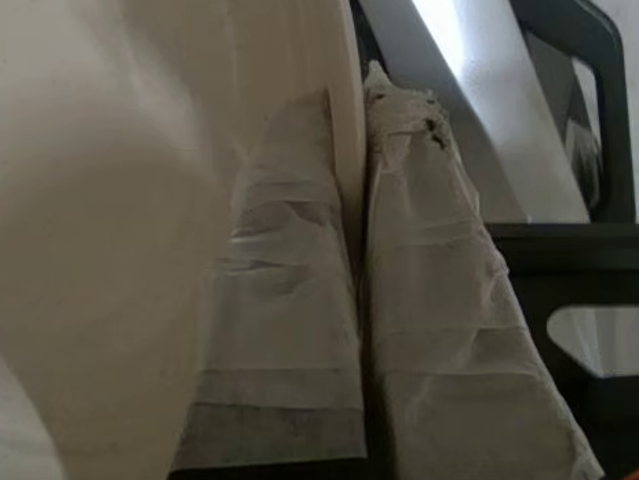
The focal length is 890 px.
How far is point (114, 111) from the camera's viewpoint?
0.182 metres

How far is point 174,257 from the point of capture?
18.6 cm

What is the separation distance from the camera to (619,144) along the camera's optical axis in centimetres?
56.4

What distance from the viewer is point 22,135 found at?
0.191 meters

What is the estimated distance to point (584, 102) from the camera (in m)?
0.550

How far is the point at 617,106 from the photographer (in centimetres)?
55.5

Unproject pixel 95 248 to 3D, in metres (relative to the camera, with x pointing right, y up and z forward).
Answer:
(-0.049, -0.002, 0.194)

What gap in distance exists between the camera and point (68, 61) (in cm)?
18.1

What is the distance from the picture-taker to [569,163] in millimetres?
556

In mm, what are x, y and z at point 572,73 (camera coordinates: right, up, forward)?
(153, 101, 542)

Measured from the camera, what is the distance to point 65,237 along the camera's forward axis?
0.195 m

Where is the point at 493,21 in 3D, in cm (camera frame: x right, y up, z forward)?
(10.4, 13.1, 53.0)
